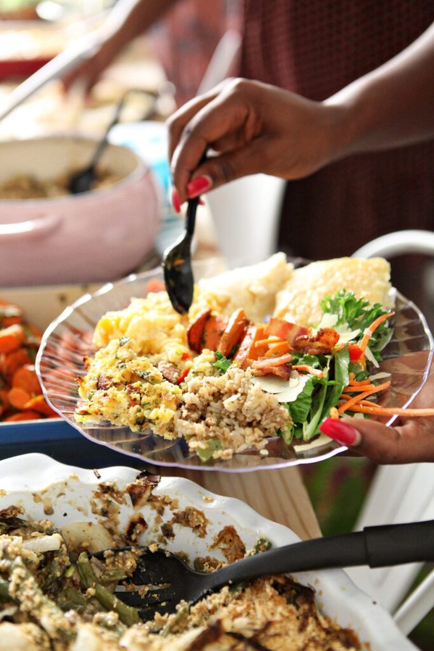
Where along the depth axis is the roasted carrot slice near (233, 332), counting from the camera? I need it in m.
0.733 metres
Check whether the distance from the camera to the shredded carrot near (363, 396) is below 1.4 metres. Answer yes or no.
Yes
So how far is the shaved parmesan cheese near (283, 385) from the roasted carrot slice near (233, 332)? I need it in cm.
7.8 centimetres
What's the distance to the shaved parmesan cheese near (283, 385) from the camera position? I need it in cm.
67.1 centimetres
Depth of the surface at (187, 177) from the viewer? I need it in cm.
79.9 centimetres
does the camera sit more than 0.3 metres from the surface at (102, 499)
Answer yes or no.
Yes
